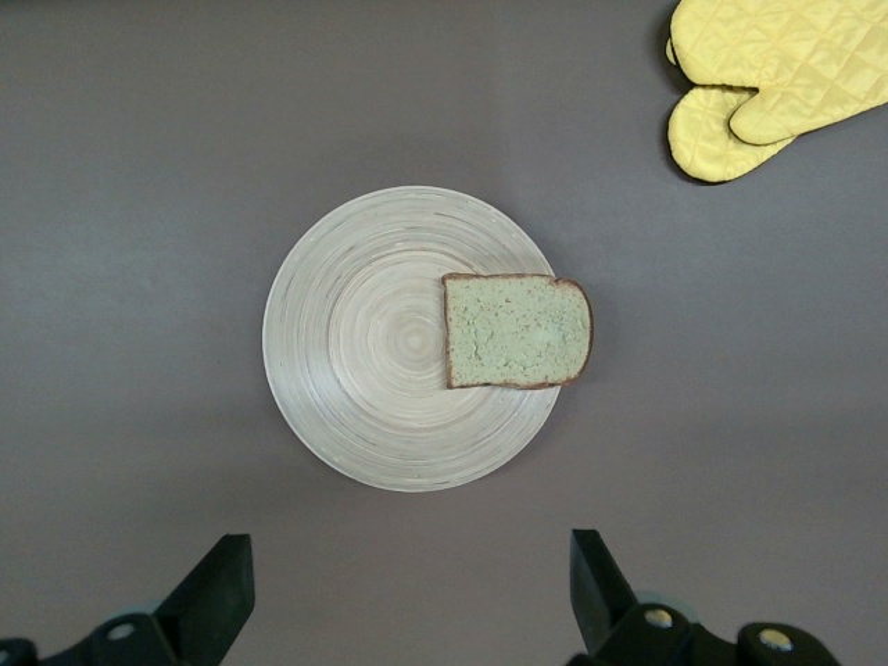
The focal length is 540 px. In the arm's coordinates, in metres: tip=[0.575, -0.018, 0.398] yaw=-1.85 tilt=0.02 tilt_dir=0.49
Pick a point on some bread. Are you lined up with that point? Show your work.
Bread: at (519, 329)
Spot straight below the gripper: (444, 370)
Offset right in the picture: about 0.074 m
Offset up in the picture: about 0.044 m
Picture right, in the arm's axes = (cos(yaw), sin(yaw)) = (cos(-1.85), sin(-1.85)) = (-0.276, -0.961)
Picture up, in the arm's axes = (-sin(yaw), cos(yaw)) = (0.961, -0.276)
Move = offset right * picture right + offset up * picture up = 0.074 * (-0.276, -0.961) + 0.044 * (0.961, -0.276) = (0.022, -0.083) m
New position = tip + move = (0.575, -0.018) + (0.022, -0.083) = (0.597, -0.101) m
Distance to move = sqrt(0.022^2 + (-0.083)^2) = 0.086 m
Lined up (within 0.02 m)? 0.086 >= 0.02, so no
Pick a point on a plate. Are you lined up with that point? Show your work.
Plate: at (353, 332)
Spot straight below the gripper: (444, 370)
Offset right in the picture: about -0.094 m
Offset up in the picture: about 0.043 m
Picture right, in the arm's axes = (cos(yaw), sin(yaw)) = (cos(-1.85), sin(-1.85)) = (-0.276, -0.961)
Picture up, in the arm's axes = (-sin(yaw), cos(yaw)) = (0.961, -0.276)
Move = offset right * picture right + offset up * picture up = -0.094 * (-0.276, -0.961) + 0.043 * (0.961, -0.276) = (0.067, 0.078) m
New position = tip + move = (0.575, -0.018) + (0.067, 0.078) = (0.642, 0.060) m
Distance to move = sqrt(0.067^2 + 0.078^2) = 0.103 m
Lined up (within 0.02 m)? 0.103 >= 0.02, so no
